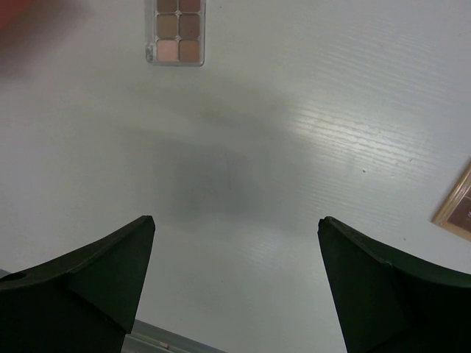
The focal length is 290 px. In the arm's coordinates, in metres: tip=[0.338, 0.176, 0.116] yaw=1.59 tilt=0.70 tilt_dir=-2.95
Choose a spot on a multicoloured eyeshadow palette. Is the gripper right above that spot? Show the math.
Multicoloured eyeshadow palette: at (174, 21)
Where the gripper would land: (256, 179)
Offset right in the image ≈ -0.073 m
Offset up in the image ≈ 0.144 m
Image right, in the arm's axes = (cos(yaw), sin(yaw)) = (cos(1.59), sin(1.59)) = (-0.019, 1.000)
Image up, in the arm's axes = (-sin(yaw), cos(yaw)) = (-1.000, -0.019)
Move = offset right · image right + offset up · image up = -0.073 · (-0.019, 1.000) + 0.144 · (-1.000, -0.019) = (-0.143, -0.076) m
New position = tip + move = (0.338, 0.176) + (-0.143, -0.076) = (0.195, 0.100) m
Distance to move = √((-0.143)² + (-0.076)²) = 0.162 m
Lined up (within 0.02 m)? 0.162 ≥ 0.02, so no
